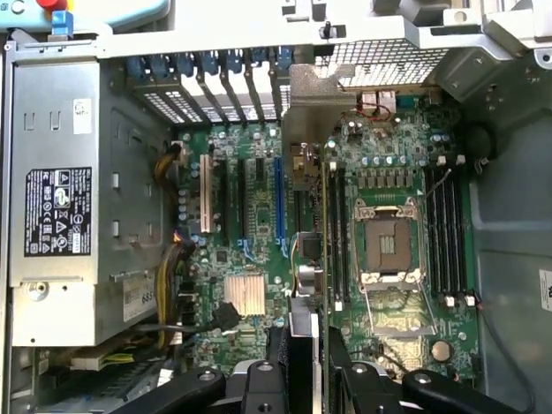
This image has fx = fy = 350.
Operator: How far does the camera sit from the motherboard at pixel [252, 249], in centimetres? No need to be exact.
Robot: 39
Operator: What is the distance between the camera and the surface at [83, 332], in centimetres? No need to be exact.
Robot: 24
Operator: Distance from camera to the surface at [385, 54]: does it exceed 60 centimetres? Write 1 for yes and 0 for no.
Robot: 0
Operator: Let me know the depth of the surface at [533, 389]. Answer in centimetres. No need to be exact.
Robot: 28
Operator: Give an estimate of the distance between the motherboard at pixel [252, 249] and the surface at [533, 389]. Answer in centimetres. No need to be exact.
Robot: 28
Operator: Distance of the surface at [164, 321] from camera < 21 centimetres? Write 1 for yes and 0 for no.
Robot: 0
